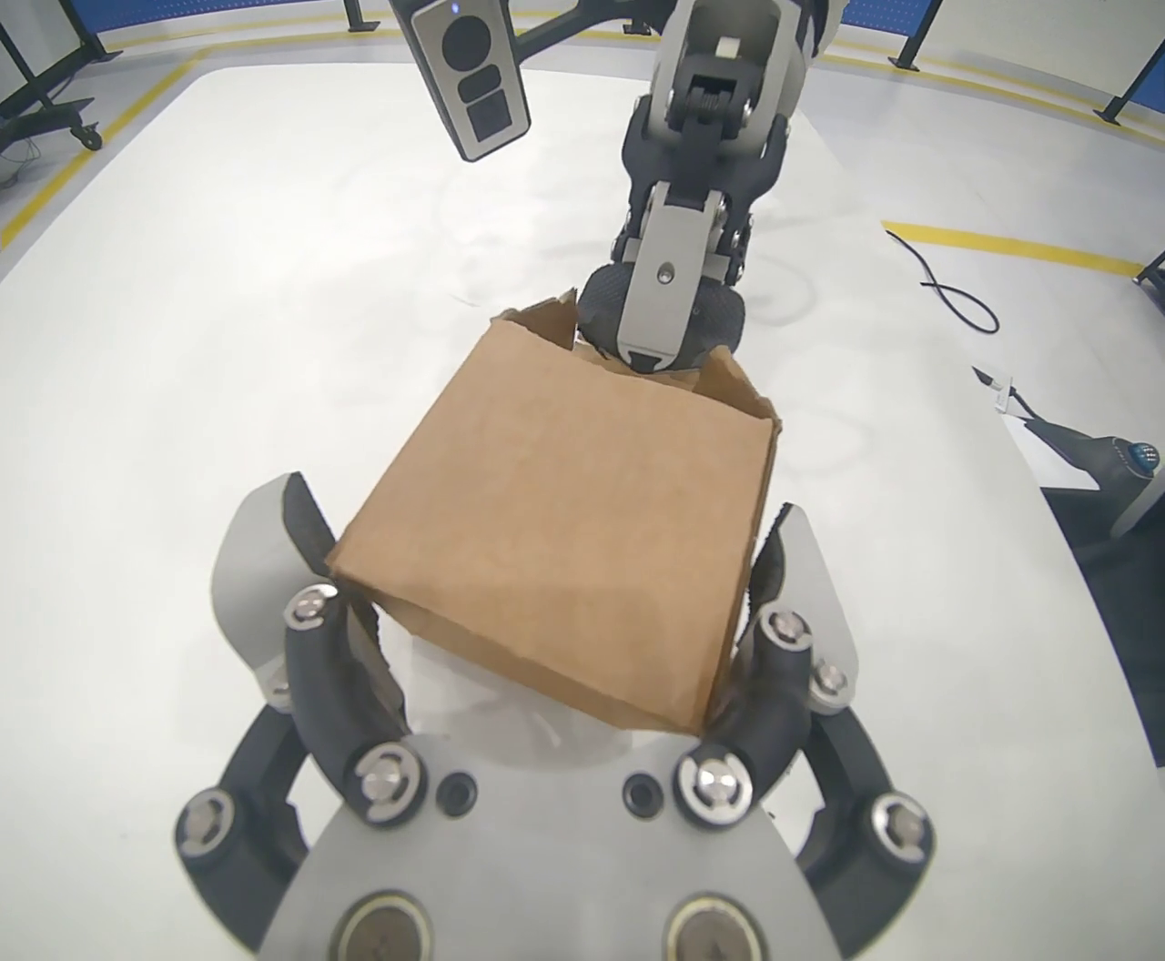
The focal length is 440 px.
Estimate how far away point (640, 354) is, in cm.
13.8
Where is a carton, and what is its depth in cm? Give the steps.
Pixel: (563, 509)
Edge pixels: (417, 427), (748, 572)
Size in the image = sqrt((748 - 417)^2 + (572 - 427)^2) = 361 px
Actual size: about 8.5 cm
Distance from the camera = focal length * actual size / size in the image = 440 * 8.5 / 361 = 10.4 cm
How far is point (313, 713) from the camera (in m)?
0.065
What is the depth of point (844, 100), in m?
1.807
